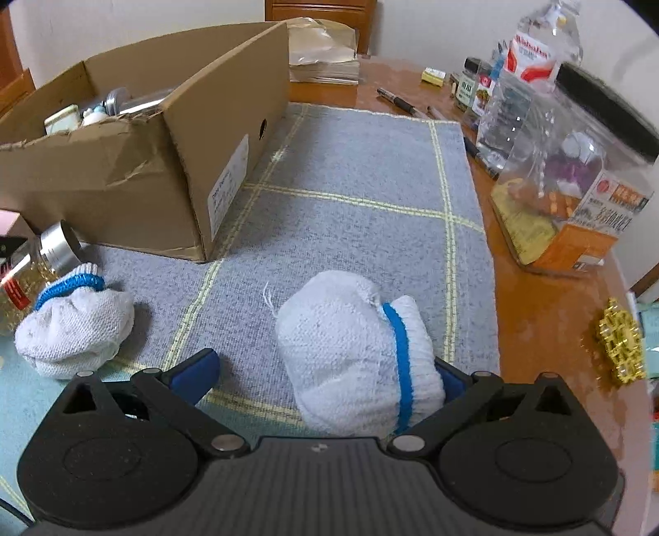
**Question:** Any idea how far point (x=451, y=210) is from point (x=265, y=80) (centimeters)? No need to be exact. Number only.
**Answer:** 18

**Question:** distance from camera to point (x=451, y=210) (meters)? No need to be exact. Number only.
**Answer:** 0.22

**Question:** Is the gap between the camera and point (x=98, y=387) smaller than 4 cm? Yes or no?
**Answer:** No.

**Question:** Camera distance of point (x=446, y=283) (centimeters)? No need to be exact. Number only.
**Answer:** 18

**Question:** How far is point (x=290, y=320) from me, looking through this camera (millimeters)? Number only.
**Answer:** 120

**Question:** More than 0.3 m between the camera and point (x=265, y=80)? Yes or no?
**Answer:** No.

